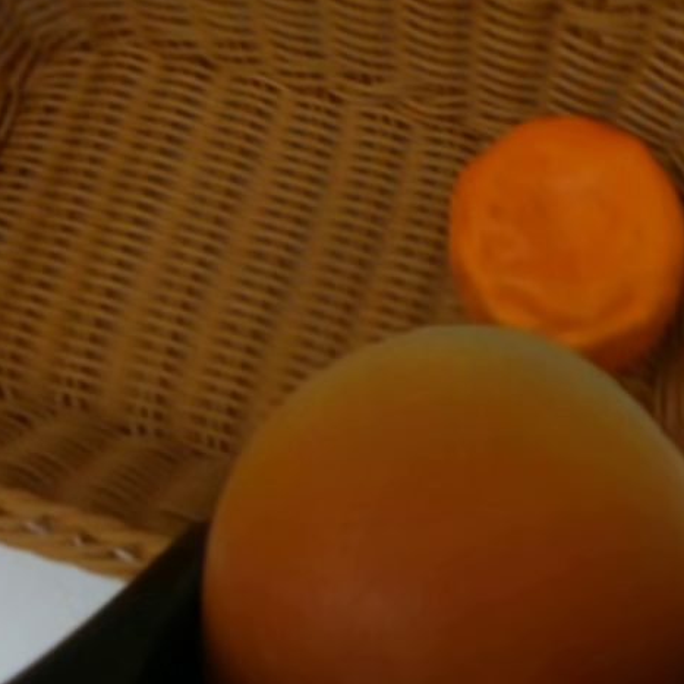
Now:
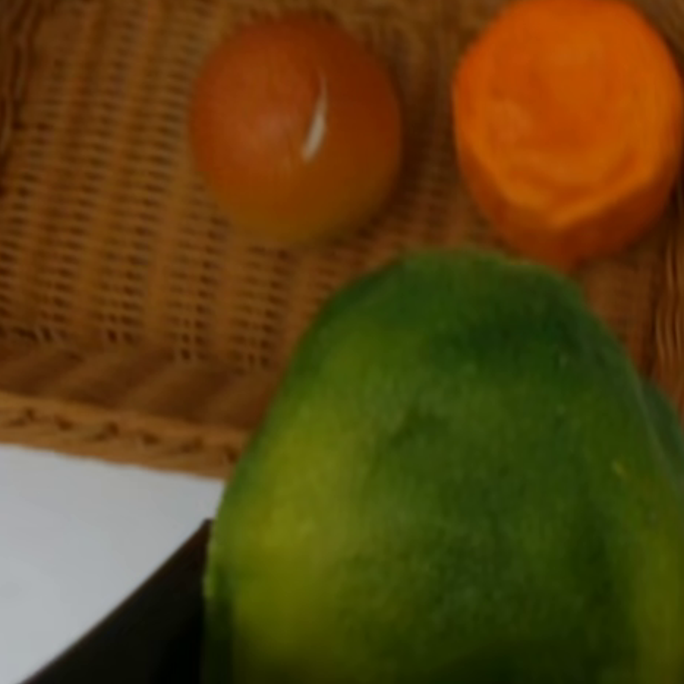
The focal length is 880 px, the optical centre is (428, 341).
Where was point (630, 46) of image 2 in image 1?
[641, 182]
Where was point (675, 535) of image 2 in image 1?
on the gripper
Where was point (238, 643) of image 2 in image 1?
on the gripper
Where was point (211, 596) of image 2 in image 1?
on the gripper
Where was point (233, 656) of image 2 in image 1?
on the gripper
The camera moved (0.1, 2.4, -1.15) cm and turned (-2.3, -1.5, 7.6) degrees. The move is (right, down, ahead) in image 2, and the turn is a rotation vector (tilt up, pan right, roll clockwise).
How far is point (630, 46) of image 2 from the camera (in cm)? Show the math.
Match in image 1: (641, 182)
Lens distortion: small
Corrected for the turn = (641, 182) rotated by (2.3, 1.5, -7.6) degrees = (642, 115)
Shift in y = 115 − 46 = 69 px
Pixels from centre = 115 − 341 = -226 px
Depth = (focal length × move down − pixels from centre × move ahead) ÷ shift = (880 × 2.4 − (-226) × (-1.15)) ÷ 69 = (2112 − 259.9) ÷ 69 = 1852.1 ÷ 69 = 26.8 cm
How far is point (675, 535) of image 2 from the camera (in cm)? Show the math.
Match in image 1: it moves with the camera, so can't triangulate
Depth ≈ 9.0 cm
